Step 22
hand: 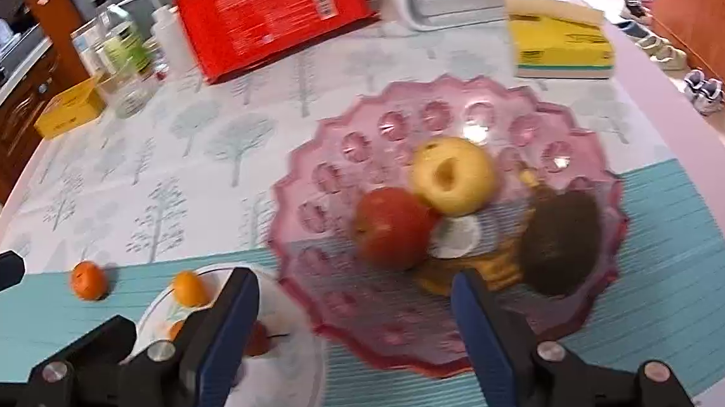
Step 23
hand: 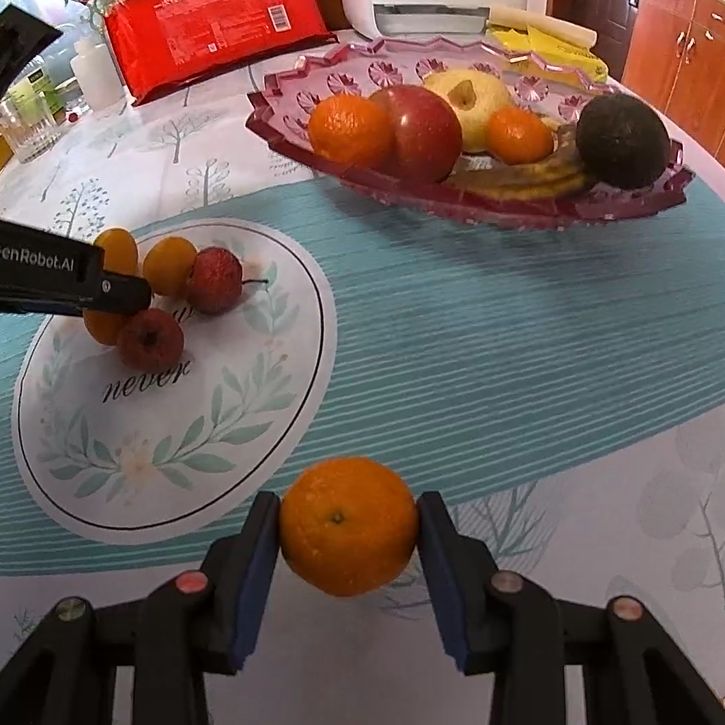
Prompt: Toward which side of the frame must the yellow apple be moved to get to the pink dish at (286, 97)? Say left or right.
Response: Left

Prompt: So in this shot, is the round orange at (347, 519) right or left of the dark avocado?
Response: Left

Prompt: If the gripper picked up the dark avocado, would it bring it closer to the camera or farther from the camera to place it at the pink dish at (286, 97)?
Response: Farther

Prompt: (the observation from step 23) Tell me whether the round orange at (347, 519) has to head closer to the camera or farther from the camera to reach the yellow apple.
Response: Farther

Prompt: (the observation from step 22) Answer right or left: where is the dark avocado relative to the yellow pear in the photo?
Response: Right

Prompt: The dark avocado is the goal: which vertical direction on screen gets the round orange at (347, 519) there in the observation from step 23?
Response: Up

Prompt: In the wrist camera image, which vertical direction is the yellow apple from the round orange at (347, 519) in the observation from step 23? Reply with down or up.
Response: Up

